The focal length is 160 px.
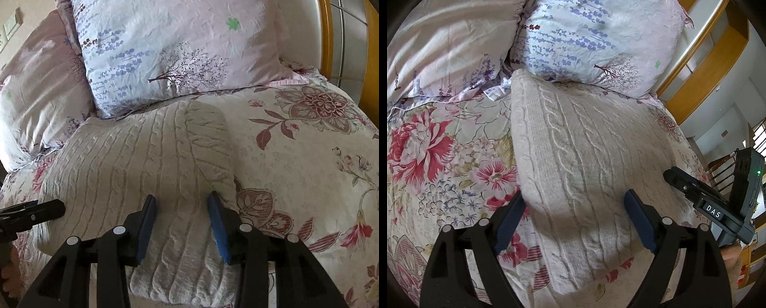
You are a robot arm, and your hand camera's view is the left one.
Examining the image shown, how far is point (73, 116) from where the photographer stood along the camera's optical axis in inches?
10.69

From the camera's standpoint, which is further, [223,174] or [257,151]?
[257,151]

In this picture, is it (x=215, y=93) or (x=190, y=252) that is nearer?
(x=190, y=252)

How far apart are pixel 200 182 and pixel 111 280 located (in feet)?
0.303

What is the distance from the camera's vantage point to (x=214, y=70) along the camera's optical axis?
0.244 m

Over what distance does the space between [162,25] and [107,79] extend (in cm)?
13.9

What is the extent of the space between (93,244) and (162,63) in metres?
0.262

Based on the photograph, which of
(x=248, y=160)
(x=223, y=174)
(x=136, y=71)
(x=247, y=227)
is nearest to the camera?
(x=247, y=227)

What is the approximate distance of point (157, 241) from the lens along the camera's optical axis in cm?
9.2

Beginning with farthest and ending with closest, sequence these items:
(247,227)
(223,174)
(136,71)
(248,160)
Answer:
(136,71), (248,160), (223,174), (247,227)

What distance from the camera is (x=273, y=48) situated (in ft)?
0.764

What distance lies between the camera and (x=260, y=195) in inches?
5.44

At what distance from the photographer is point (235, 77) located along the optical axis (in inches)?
10.02

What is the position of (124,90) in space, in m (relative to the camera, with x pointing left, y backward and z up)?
(0.117, -0.265, 0.116)

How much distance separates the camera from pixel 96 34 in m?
0.196

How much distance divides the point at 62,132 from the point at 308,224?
0.426m

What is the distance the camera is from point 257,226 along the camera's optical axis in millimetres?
118

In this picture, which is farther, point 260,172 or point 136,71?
point 136,71

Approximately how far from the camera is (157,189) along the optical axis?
0.121 metres

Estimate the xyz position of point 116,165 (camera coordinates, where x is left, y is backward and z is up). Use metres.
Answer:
(0.068, -0.142, -0.010)

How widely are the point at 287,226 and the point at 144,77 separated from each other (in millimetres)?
289

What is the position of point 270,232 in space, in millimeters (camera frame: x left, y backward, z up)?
(-67, -111, -64)

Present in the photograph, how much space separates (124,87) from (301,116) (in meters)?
0.300
